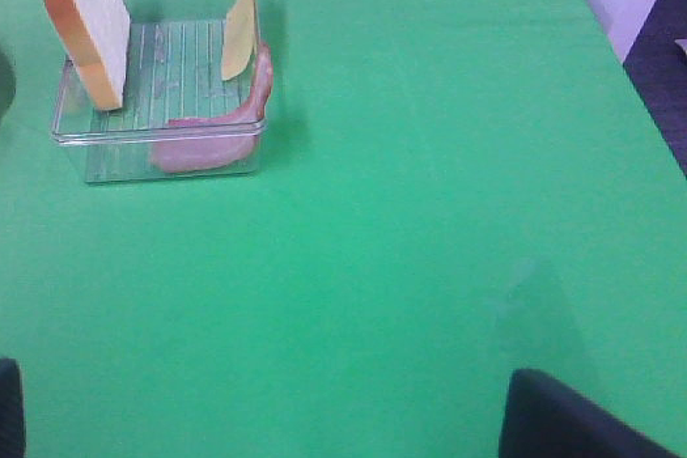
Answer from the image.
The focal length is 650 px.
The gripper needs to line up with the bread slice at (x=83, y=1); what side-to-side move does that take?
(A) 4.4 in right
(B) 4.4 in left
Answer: B
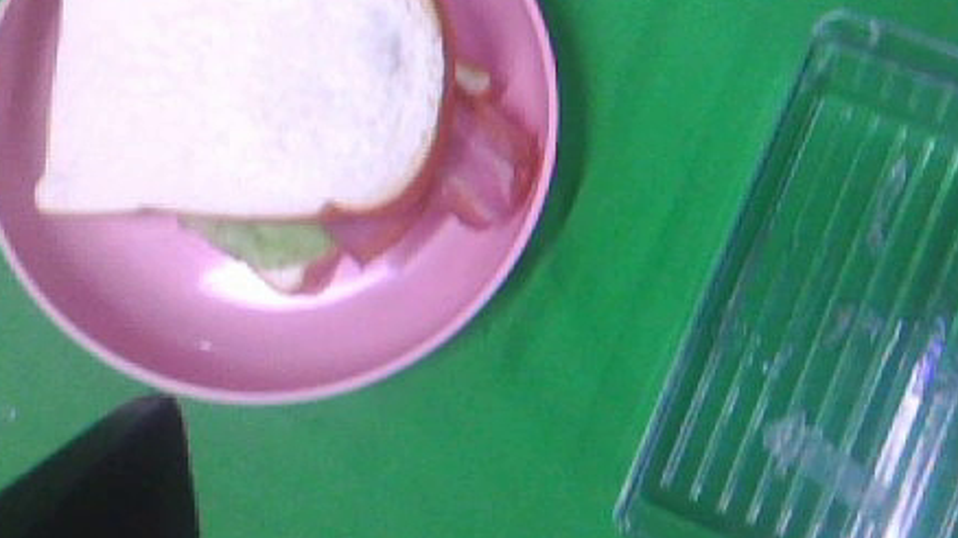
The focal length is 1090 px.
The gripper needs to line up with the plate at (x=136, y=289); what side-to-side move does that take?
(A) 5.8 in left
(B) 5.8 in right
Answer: A
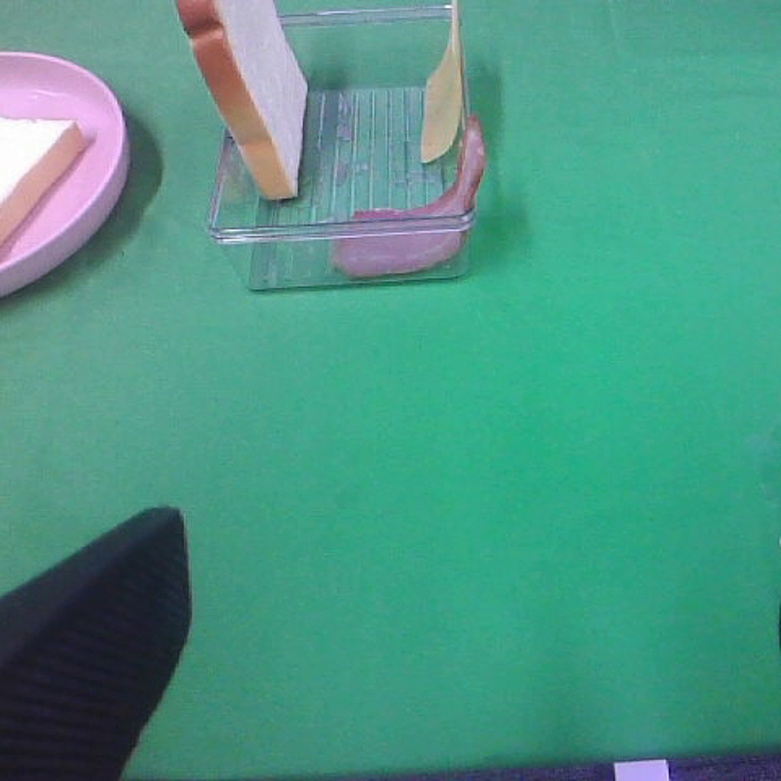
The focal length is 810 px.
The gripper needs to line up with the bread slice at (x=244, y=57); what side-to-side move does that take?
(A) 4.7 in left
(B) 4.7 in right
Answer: A
